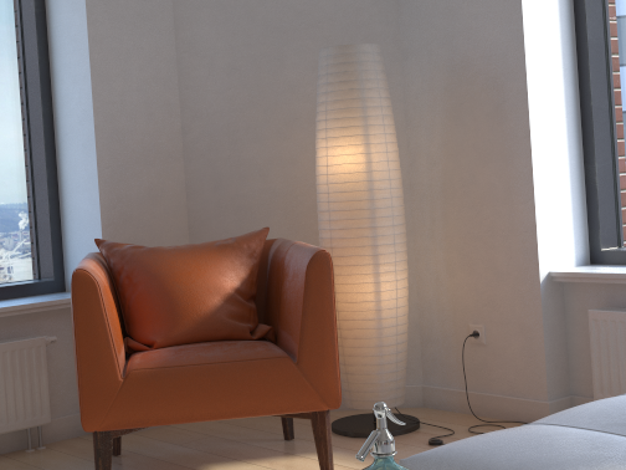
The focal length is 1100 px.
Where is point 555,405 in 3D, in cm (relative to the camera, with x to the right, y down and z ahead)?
(95, 67, 442)

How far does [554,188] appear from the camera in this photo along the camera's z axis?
14.6 feet

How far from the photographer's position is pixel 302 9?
4825 millimetres

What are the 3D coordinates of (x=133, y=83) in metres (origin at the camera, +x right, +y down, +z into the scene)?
(-0.78, -0.65, 4.71)

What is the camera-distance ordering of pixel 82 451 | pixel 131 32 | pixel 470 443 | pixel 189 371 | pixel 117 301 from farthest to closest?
pixel 131 32, pixel 82 451, pixel 117 301, pixel 189 371, pixel 470 443

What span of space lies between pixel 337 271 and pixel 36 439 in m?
1.44

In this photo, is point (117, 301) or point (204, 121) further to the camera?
point (204, 121)

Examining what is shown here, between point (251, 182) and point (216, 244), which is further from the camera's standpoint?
point (251, 182)

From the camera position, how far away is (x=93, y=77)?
457cm

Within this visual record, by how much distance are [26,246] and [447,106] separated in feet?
6.40

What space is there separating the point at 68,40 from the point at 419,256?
1.78 m

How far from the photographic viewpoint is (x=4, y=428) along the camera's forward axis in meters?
4.34

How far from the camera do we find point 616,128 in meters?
4.61

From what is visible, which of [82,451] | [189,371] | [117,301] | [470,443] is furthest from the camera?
[82,451]

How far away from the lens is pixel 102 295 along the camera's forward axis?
3.57 meters

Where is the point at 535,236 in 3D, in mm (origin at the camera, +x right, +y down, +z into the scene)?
(869, 6, 4384)

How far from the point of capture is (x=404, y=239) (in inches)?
175

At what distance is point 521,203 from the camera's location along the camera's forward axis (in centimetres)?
442

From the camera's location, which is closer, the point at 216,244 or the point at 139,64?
the point at 216,244

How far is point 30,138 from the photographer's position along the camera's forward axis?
4.88m

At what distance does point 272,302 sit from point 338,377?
540 millimetres

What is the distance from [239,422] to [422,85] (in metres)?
1.65

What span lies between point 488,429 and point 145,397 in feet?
4.93
